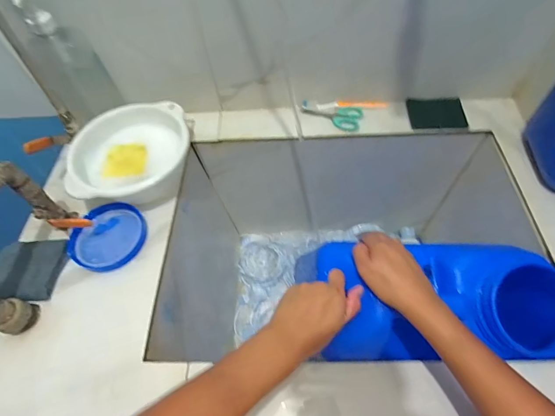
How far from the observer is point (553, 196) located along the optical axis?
21.30 inches

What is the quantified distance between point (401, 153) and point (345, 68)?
22.6 cm

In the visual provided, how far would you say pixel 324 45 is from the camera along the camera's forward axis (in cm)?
63.5

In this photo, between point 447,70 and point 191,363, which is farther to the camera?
point 447,70

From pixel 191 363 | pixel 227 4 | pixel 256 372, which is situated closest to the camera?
pixel 256 372

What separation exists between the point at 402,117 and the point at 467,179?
0.643ft

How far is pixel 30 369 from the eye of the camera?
0.460 metres

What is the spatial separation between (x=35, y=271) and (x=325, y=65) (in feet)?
2.057

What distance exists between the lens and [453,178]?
0.724 meters

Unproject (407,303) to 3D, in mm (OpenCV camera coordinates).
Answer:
(142, 104, 360)

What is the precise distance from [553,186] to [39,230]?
2.840 feet

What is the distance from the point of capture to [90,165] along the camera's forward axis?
1.936 ft

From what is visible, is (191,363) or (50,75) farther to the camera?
(50,75)

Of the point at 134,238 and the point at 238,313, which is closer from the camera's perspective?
the point at 134,238

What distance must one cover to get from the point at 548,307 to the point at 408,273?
0.214 meters

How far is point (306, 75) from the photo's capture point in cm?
67.2

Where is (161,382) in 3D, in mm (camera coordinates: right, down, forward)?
(-150, 226, 428)

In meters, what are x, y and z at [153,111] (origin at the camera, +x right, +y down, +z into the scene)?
(-0.226, -0.175, 0.602)

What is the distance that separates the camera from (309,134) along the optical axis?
2.115 feet

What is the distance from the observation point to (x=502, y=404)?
30.9cm

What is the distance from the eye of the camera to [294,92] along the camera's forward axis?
68.7 centimetres

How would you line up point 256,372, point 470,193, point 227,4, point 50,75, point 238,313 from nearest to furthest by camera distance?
point 256,372
point 227,4
point 50,75
point 470,193
point 238,313

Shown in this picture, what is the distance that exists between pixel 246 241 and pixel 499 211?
61.8 cm
